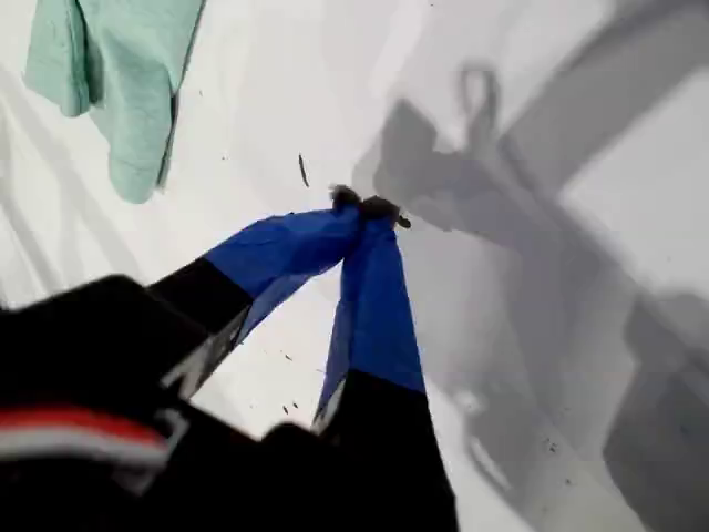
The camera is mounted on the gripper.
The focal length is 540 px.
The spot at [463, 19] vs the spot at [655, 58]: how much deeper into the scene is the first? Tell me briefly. By about 2.1cm.
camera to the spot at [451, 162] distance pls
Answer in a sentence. Its depth is about 13.7cm.
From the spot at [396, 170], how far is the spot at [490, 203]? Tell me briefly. Close to 2.9cm.
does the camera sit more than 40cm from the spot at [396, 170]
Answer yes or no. No
